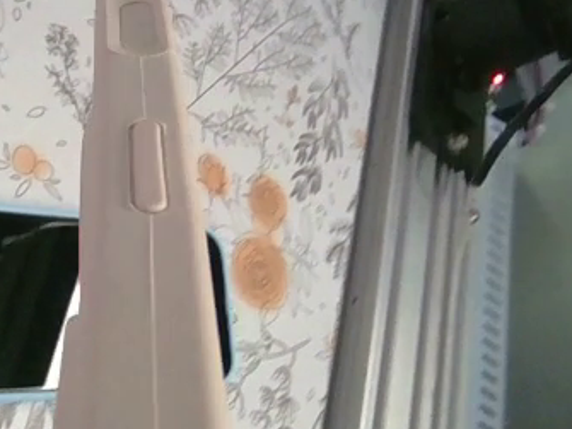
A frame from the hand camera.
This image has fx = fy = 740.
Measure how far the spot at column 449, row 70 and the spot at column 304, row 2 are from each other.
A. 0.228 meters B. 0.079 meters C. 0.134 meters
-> C. 0.134 meters
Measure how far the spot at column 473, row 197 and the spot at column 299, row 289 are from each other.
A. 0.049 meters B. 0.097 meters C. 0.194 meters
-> C. 0.194 meters
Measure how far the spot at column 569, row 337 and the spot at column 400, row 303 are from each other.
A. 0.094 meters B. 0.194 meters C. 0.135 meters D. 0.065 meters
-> B. 0.194 meters
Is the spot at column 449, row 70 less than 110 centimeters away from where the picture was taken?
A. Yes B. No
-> A. Yes
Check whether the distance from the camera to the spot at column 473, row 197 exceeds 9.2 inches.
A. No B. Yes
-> B. Yes
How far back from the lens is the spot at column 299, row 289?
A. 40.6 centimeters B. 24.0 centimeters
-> A. 40.6 centimeters
